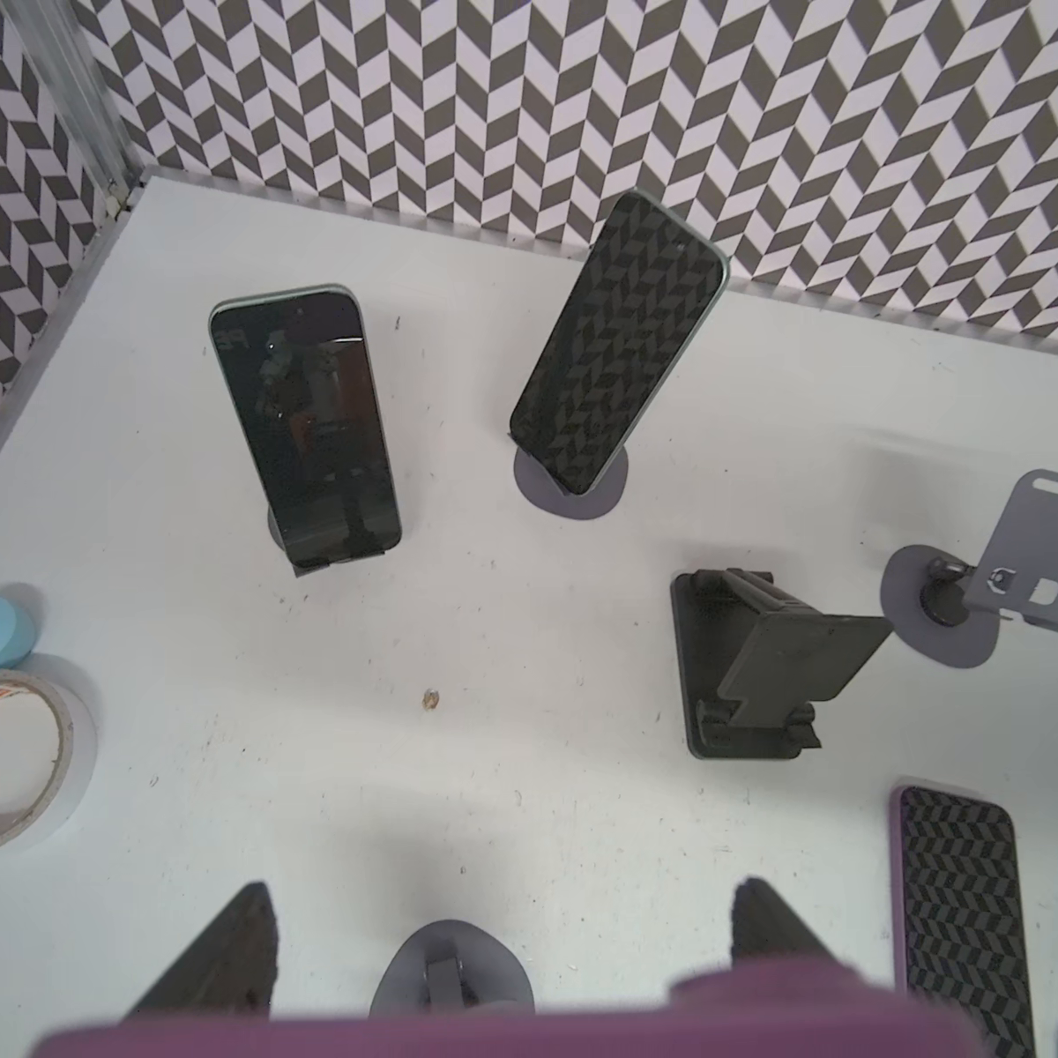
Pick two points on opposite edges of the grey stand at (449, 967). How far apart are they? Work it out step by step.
True size ≈ 7.2 cm
Edge pixels: (387, 969), (521, 965)
Apparent size = √((521 - 387)² + (969 - 965)²) = 134 px
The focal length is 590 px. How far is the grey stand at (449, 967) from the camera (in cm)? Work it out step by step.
Distance from the camera = focal length · true size / apparent size = 590 · 7.2 / 134 = 31.7 cm
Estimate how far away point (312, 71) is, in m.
0.457
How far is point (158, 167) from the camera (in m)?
0.542
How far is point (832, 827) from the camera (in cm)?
36.2
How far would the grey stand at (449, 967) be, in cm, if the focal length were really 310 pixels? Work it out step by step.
Distance from the camera = focal length · true size / apparent size = 310 · 7.2 / 134 = 16.7 cm
